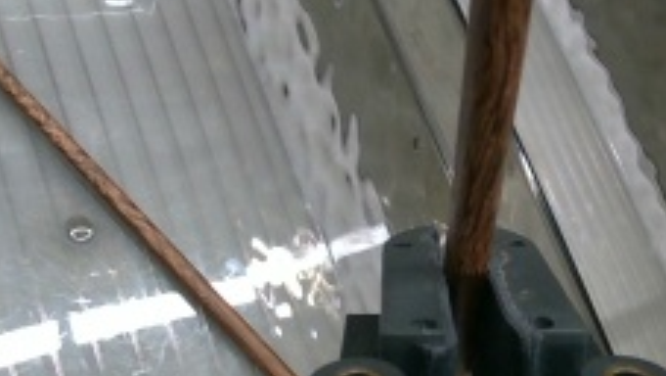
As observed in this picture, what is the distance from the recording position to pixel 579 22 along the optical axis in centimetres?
34.5

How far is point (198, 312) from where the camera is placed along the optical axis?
196 mm

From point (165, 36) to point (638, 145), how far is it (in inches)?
9.12

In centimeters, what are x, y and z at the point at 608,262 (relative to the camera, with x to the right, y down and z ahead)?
(12.9, 3.5, 28.3)

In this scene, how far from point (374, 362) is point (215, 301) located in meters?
0.129

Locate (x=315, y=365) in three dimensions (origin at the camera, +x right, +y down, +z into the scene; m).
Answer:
(-0.005, 0.057, 0.204)

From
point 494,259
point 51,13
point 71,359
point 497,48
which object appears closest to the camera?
point 497,48

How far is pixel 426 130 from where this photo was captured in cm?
17.0

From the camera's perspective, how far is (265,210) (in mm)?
222

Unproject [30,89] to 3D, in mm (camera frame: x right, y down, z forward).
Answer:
(-91, -29, 207)

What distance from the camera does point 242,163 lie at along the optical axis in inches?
8.89

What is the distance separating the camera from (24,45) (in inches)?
8.40

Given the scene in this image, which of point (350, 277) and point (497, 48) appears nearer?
point (497, 48)

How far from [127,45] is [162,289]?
87 mm

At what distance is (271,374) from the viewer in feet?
0.635

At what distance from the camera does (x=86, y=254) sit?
19.1 cm

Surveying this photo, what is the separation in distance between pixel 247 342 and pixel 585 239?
0.556 feet

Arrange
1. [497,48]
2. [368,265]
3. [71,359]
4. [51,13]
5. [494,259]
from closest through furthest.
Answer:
[497,48] < [494,259] < [71,359] < [368,265] < [51,13]

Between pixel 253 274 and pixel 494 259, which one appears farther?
pixel 253 274

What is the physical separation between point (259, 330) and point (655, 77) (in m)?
0.233

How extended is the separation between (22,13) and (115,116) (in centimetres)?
4.4

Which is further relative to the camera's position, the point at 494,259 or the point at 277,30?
the point at 277,30

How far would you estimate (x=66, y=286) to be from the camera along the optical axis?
0.185 meters
